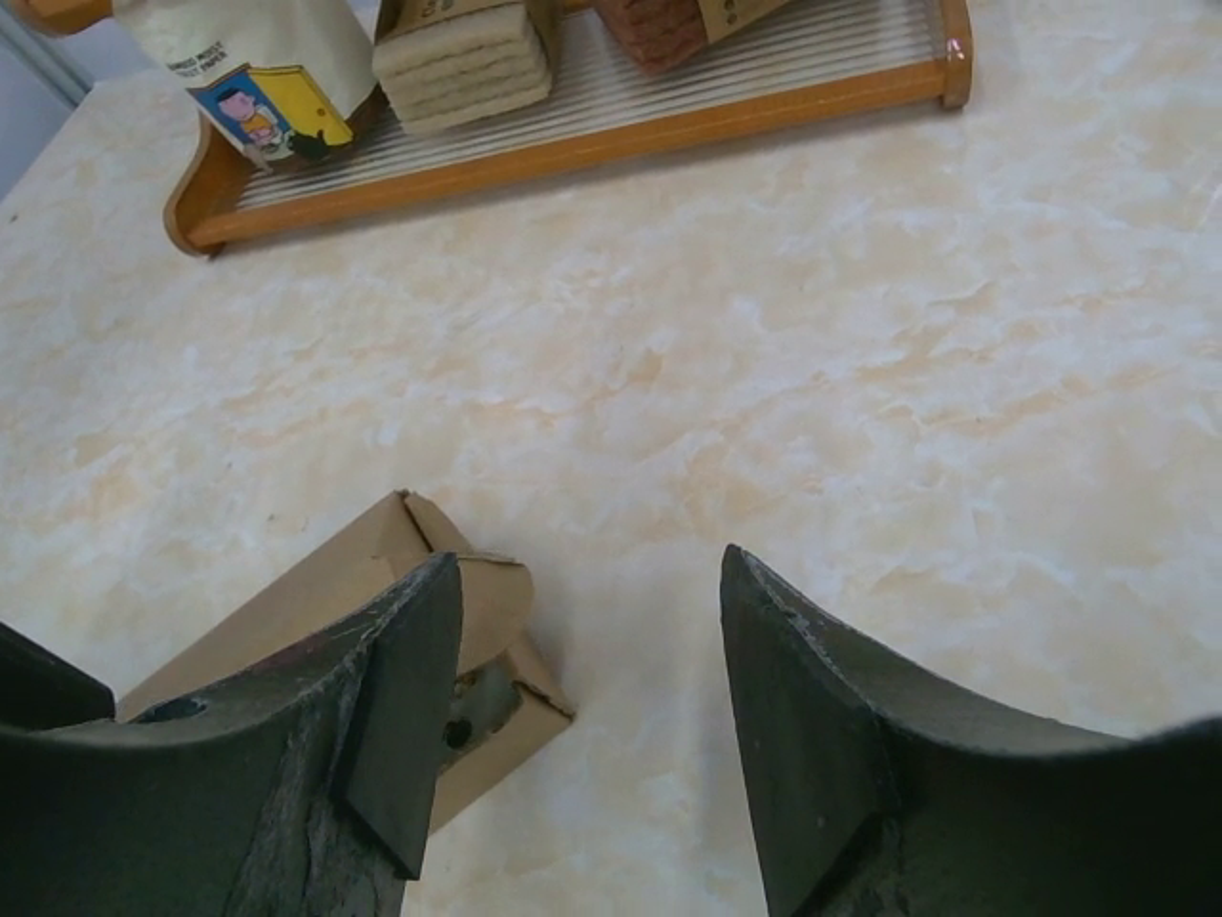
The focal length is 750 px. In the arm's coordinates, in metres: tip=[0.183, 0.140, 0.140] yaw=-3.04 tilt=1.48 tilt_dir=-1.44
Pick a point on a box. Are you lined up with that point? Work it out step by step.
Box: at (346, 562)
Spot straight below the gripper: (722, 734)
Error right in the picture: about -0.107 m
Error up in the picture: about 0.045 m
Picture right, in the arm's axes = (cos(yaw), sin(yaw)) = (cos(-3.04), sin(-3.04)) = (-0.995, -0.101)
Picture up, in the arm's axes = (-sin(yaw), cos(yaw)) = (0.101, -0.995)
Move = error right * picture right + error up * picture up = -0.107 * (-0.995, -0.101) + 0.045 * (0.101, -0.995) = (0.111, -0.034) m
New position = tip + move = (0.183, 0.140) + (0.111, -0.034) = (0.294, 0.106) m
Distance to move = sqrt(0.111^2 + (-0.034)^2) = 0.116 m
Lined up (within 0.02 m)? 0.116 >= 0.02, so no
